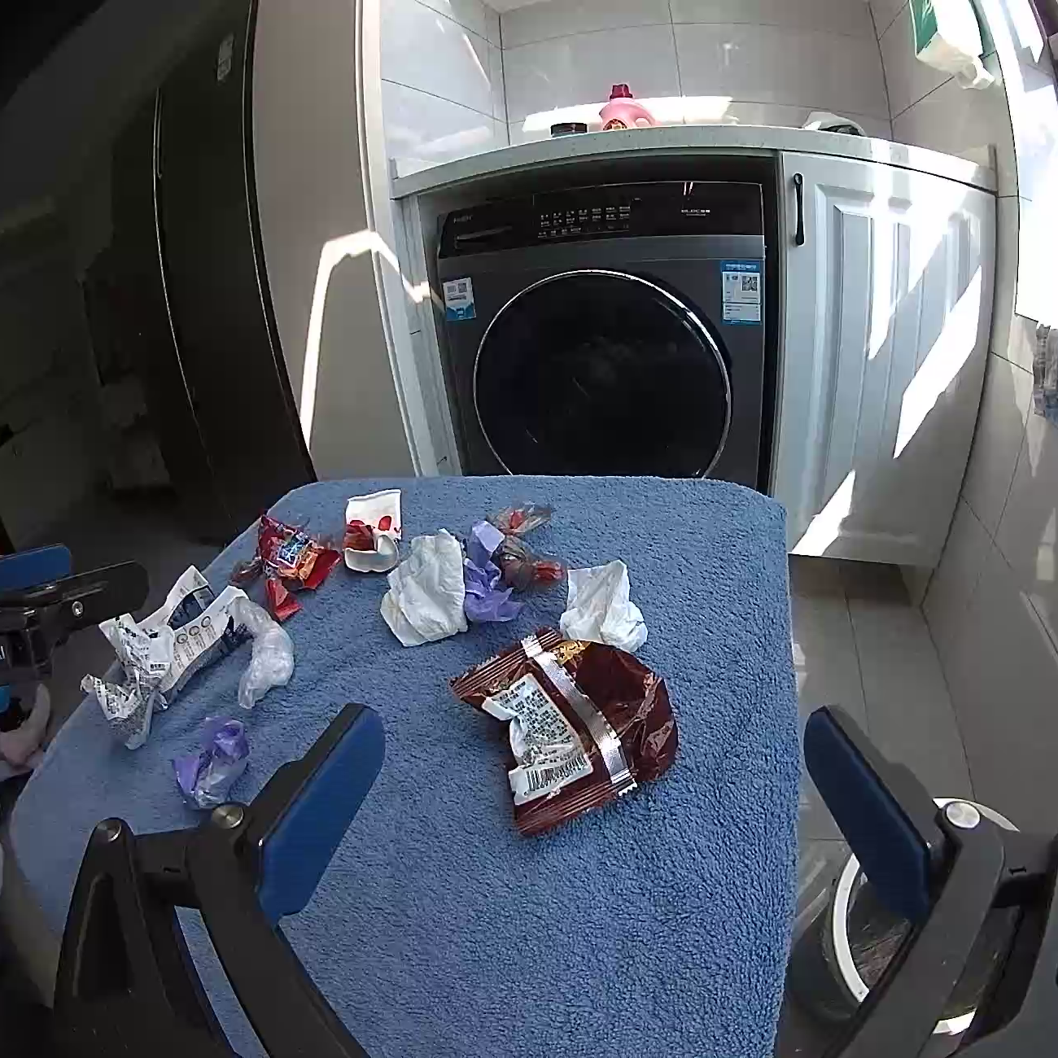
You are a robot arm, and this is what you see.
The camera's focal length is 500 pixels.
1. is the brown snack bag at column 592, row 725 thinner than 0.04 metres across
no
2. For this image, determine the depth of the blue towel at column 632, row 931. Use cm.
Its depth is about 17.5 centimetres.
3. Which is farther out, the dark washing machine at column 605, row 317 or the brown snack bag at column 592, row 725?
My answer is the dark washing machine.
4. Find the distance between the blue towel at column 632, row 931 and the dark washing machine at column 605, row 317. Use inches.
Around 32.4 inches.
